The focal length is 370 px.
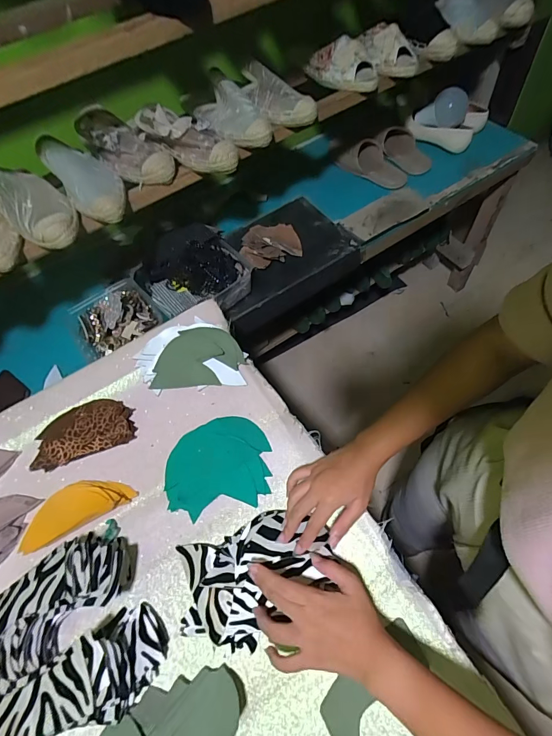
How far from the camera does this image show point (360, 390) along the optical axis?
4.295ft

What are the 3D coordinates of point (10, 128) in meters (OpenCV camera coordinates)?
(-0.452, -0.411, 0.658)

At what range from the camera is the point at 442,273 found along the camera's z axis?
58.12 inches

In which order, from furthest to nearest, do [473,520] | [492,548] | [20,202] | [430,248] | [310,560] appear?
[430,248] → [20,202] → [310,560] → [473,520] → [492,548]

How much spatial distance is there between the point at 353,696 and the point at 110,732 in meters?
0.25

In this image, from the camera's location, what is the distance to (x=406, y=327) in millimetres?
1408

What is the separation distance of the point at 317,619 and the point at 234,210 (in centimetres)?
91.7

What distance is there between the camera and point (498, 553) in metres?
0.30

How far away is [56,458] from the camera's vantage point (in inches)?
21.23

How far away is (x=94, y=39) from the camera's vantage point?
1.560 feet

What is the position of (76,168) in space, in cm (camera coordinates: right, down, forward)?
(-30.4, -30.7, 58.6)

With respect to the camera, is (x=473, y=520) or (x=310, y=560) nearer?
(x=473, y=520)

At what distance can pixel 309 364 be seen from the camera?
1352 millimetres

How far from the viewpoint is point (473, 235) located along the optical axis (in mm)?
1246

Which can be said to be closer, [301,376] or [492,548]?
[492,548]

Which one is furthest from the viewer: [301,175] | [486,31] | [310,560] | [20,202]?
[301,175]

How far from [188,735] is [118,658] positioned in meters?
0.10

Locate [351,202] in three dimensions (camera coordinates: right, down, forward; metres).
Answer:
(0.206, -0.447, 0.968)

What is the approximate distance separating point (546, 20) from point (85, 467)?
193.3cm

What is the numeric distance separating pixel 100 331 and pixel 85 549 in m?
0.44

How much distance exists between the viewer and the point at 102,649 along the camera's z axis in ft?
1.29

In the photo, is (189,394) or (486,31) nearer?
(189,394)

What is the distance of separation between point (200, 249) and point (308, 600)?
0.63 m
